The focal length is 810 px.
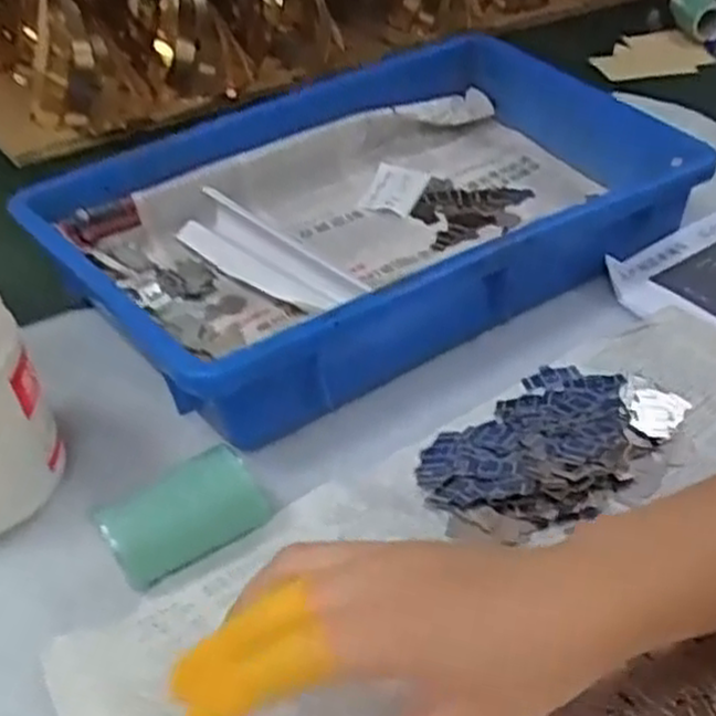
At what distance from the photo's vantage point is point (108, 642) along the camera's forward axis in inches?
13.68

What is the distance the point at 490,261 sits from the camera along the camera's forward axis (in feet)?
1.46

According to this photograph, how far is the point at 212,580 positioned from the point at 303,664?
134mm

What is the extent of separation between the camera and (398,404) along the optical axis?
447 mm

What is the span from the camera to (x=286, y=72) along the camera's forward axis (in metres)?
0.79

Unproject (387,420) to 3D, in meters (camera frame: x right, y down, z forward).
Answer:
(0.018, 0.035, 0.441)

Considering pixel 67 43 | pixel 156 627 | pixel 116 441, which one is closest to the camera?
pixel 156 627

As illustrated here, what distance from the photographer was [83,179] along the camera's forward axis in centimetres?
56.9

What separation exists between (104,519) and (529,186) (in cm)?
39.0

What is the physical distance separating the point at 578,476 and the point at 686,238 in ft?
0.79

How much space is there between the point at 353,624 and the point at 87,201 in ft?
1.30

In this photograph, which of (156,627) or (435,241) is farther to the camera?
(435,241)

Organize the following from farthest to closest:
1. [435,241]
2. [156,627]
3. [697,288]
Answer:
1. [435,241]
2. [697,288]
3. [156,627]

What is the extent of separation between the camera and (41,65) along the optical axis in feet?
2.52

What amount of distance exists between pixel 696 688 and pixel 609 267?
0.30 m

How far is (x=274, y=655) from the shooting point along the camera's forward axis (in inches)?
9.72

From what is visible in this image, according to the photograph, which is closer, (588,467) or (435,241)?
(588,467)

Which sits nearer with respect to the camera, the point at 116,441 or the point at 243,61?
the point at 116,441

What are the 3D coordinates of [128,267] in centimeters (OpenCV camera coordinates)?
(-13.5, -4.9, 55.4)

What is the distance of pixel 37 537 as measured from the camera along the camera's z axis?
0.40 meters

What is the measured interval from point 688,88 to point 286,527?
1.931ft

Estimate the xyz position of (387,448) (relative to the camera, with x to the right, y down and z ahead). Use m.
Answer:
(0.017, 0.048, 0.422)

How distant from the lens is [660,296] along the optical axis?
49.0 cm
